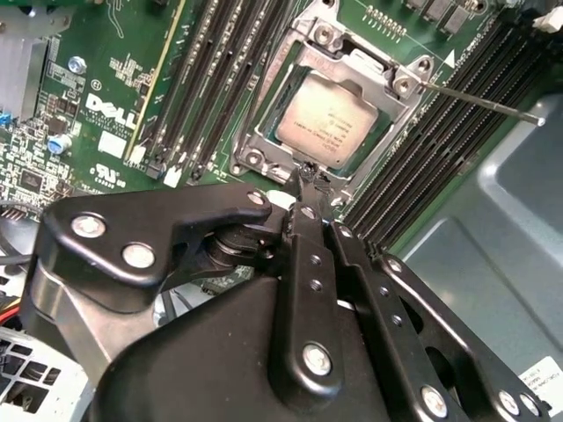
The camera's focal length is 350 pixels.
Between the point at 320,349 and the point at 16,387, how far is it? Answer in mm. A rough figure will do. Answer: Roughly 223 mm
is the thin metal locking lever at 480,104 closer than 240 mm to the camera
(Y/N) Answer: Y
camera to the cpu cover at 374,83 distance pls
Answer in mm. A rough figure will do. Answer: Roughly 163 mm
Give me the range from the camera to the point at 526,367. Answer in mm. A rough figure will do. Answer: Roughly 131 mm
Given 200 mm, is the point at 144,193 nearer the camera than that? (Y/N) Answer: Y
